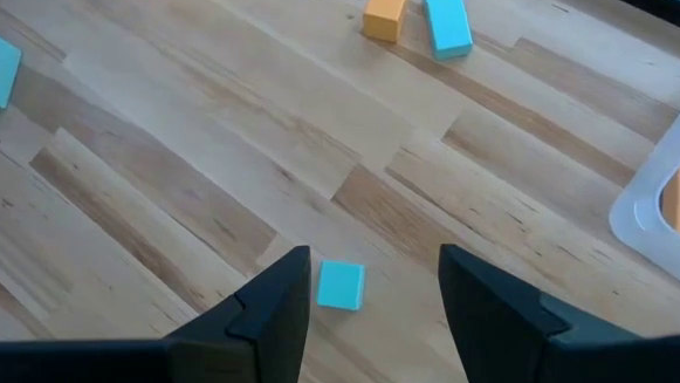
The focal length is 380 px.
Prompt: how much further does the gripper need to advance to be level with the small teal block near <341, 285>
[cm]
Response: 12.8 cm

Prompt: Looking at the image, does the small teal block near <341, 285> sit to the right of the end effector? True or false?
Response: false

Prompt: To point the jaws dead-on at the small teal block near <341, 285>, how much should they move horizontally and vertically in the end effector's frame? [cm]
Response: left: 1.2 cm, then down: 9.4 cm

